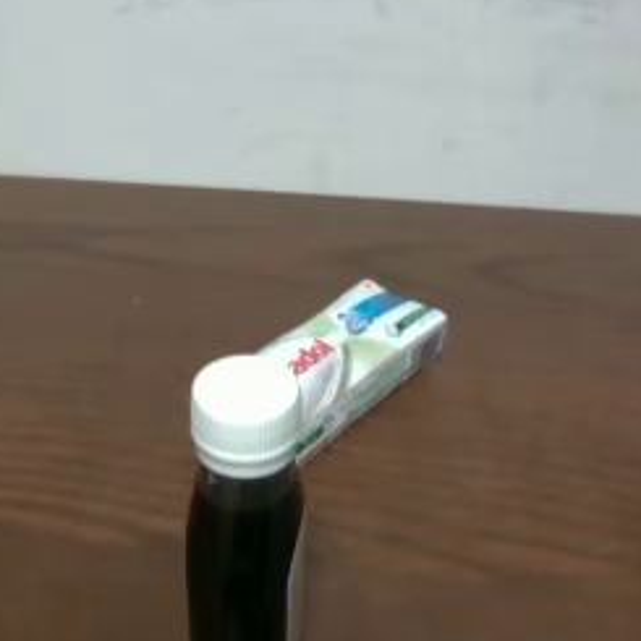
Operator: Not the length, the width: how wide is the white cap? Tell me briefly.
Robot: Probably around 2.9 cm.
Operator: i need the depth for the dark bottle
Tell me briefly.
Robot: Approximately 23.4 cm.
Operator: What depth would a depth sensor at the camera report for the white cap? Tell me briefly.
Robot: About 22.7 cm from the camera.
